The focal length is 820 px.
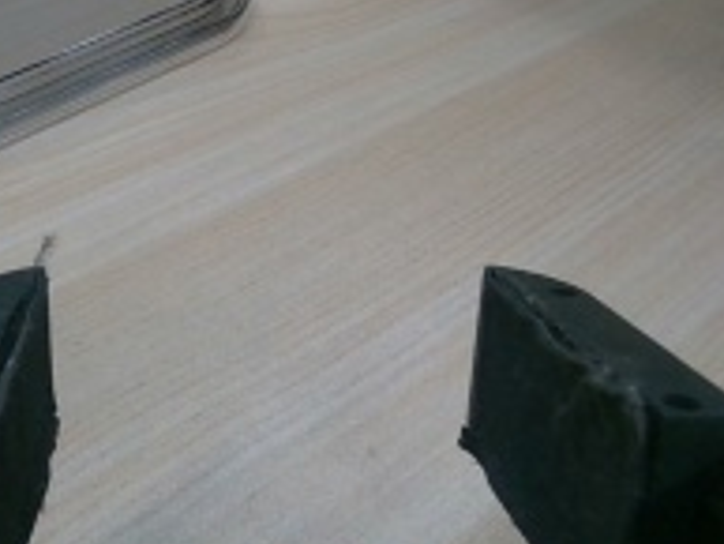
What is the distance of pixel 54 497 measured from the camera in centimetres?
12.2

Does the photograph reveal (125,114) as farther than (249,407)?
Yes

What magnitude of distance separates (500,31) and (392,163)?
79mm

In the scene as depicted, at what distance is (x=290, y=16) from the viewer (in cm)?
23.9

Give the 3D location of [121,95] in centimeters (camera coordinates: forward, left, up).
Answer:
(19.7, 6.0, 4.4)

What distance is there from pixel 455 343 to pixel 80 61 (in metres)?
0.120

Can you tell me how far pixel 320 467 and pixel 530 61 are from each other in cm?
15.2

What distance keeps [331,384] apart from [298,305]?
0.063 ft

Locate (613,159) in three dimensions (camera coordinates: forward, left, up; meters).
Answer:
(0.217, -0.060, 0.028)

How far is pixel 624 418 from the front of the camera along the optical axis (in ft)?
0.250

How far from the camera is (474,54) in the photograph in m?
0.242

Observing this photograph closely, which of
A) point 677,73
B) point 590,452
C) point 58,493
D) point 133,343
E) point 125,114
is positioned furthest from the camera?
point 677,73

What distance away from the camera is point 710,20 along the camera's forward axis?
0.281 metres

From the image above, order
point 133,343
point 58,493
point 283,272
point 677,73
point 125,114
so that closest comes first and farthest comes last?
point 58,493 < point 133,343 < point 283,272 < point 125,114 < point 677,73

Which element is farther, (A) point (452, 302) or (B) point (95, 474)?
(A) point (452, 302)

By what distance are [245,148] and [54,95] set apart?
0.050 metres

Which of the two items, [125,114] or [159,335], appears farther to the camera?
[125,114]

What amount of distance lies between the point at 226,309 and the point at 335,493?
0.042 metres

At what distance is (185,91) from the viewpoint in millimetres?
204

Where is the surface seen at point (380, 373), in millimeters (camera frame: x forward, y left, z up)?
(154, -3, -19)

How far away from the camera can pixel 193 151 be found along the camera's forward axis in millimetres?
188

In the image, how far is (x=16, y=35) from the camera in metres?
0.207

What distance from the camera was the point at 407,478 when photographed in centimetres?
13.9
